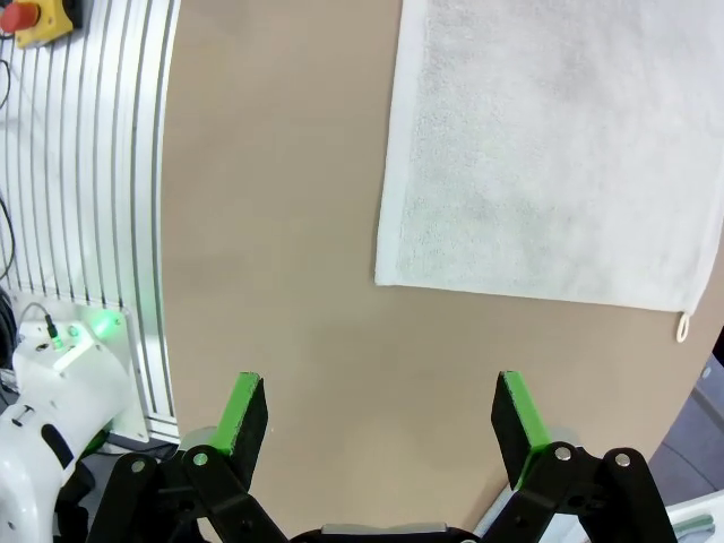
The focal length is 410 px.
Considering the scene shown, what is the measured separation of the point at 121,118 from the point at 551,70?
44.6 centimetres

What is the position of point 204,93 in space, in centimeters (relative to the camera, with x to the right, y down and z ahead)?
(-11.7, -13.7, 26.6)

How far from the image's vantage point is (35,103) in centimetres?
38.0

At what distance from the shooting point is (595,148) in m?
0.279

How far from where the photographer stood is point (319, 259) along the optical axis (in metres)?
0.316

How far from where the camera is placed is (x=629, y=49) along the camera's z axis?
245 mm

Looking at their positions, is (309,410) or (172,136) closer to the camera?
(172,136)

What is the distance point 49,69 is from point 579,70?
58.9 centimetres

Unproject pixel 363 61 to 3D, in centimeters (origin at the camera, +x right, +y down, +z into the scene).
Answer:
(0.0, -15.3, 26.0)

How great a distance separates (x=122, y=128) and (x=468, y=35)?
386mm

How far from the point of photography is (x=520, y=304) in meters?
0.331

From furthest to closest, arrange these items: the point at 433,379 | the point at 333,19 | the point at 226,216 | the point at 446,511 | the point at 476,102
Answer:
the point at 446,511 > the point at 433,379 > the point at 226,216 > the point at 476,102 > the point at 333,19

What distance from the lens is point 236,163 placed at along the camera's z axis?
0.942ft

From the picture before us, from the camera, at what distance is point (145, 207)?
43.6 centimetres

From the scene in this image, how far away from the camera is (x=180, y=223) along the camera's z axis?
0.996 ft

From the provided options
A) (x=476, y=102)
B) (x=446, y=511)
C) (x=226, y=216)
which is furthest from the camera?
(x=446, y=511)

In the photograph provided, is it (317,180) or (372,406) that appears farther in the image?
(372,406)

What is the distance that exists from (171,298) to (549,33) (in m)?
0.374

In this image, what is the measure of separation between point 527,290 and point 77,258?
54.0cm

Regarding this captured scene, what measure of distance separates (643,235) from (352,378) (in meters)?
0.292

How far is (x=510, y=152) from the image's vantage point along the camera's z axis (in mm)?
283

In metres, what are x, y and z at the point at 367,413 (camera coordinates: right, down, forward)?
(0.004, 0.126, 0.373)

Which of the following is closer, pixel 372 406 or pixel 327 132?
pixel 327 132
